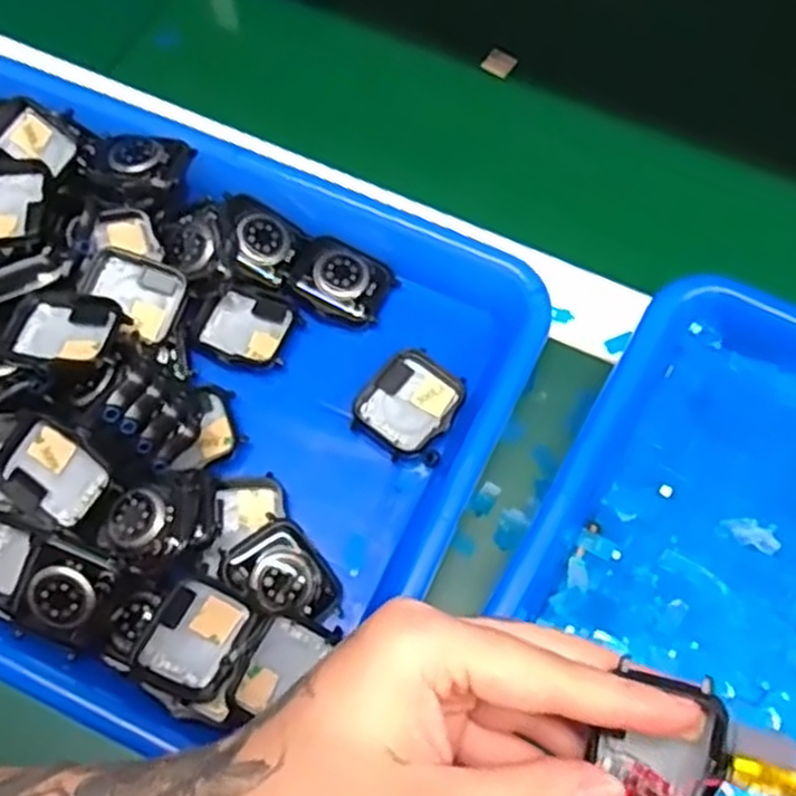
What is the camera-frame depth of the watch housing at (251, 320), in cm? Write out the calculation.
Edge pixels: (203, 307), (285, 343)
Real size parallel to the image plane ≈ 4.0 cm
Size in the image = √((285 - 203)² + (343 - 307)²) = 90 px
Focal length ≈ 850 px
Distance from the camera = focal length · real size / size in the image = 850 · 4.0 / 90 = 37.8 cm
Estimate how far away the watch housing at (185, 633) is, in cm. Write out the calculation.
Edge pixels: (218, 590), (167, 691)
Real size parallel to the image plane ≈ 4.3 cm
Size in the image = √((218 - 167)² + (691 - 590)²) = 113 px
Distance from the camera = focal length · real size / size in the image = 850 · 4.3 / 113 = 32.3 cm
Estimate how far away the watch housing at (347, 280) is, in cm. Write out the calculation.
Edge pixels: (295, 258), (382, 304)
Real size parallel to the image plane ≈ 4.5 cm
Size in the image = √((382 - 295)² + (304 - 258)²) = 98 px
Distance from the camera = focal length · real size / size in the image = 850 · 4.5 / 98 = 39.0 cm
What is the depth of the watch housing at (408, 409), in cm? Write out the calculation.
Edge pixels: (439, 364), (379, 443)
Real size parallel to the image plane ≈ 4.3 cm
Size in the image = √((439 - 379)² + (443 - 364)²) = 99 px
Distance from the camera = focal length · real size / size in the image = 850 · 4.3 / 99 = 36.9 cm
